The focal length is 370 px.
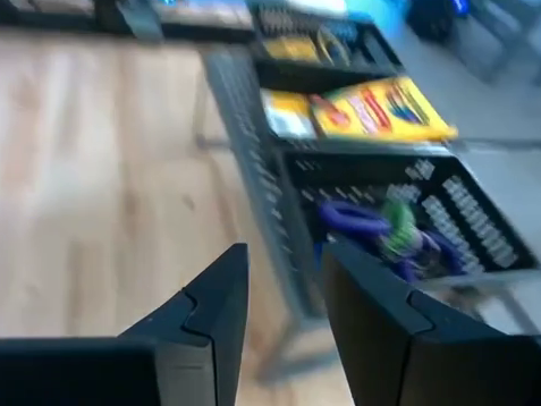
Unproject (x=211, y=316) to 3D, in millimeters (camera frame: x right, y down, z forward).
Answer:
(-10, 20, 64)

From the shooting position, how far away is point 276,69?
31.3cm

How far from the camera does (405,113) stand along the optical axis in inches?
12.15

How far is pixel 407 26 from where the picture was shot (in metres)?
3.22

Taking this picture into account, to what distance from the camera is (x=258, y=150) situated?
31.9 cm

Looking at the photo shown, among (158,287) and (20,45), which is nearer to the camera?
(158,287)

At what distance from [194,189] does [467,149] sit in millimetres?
2240

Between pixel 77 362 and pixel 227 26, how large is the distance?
748mm

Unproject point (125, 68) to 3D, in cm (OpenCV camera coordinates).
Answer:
(-22.7, -21.0, 56.8)

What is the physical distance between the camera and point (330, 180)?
27.8 cm

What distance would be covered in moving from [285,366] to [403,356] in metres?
0.30

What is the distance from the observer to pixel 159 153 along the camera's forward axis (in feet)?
1.55

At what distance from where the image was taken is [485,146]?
7.640 ft

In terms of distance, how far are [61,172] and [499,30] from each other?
11.333ft

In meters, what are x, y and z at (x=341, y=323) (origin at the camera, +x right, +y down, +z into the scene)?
(0.017, 0.029, 0.090)

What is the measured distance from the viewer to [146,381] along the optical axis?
0.03 m

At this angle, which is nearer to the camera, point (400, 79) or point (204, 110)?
point (400, 79)

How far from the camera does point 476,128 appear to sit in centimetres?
242.8

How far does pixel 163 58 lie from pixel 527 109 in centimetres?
306.4

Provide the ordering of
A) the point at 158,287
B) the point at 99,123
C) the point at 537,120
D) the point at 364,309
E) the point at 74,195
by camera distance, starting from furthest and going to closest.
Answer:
the point at 537,120 > the point at 99,123 > the point at 74,195 > the point at 158,287 > the point at 364,309

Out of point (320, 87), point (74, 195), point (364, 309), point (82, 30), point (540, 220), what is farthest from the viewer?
point (540, 220)

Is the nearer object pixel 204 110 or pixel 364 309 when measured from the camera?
pixel 364 309

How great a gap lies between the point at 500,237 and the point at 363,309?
0.23 meters
